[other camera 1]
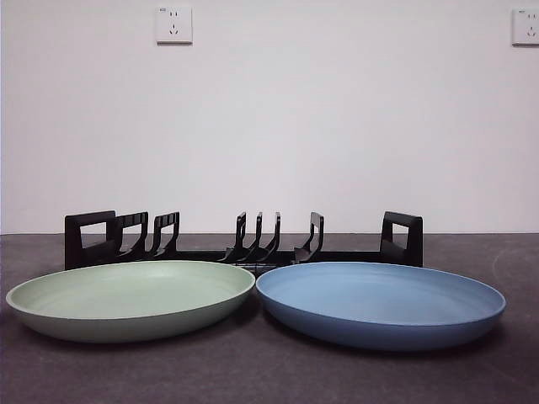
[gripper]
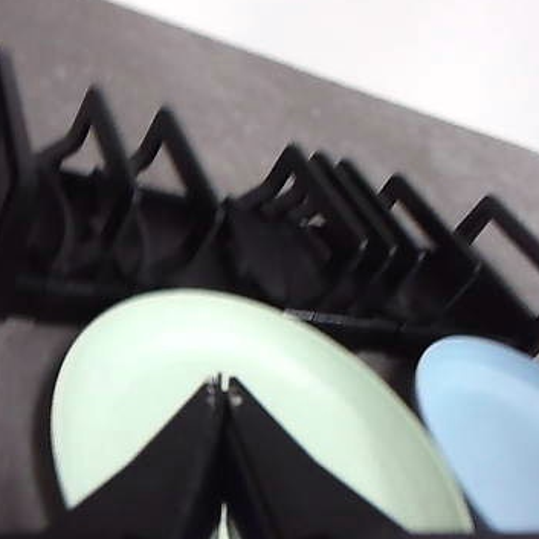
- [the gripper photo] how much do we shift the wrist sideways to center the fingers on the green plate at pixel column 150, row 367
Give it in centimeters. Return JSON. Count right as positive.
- {"right_cm": -3.6}
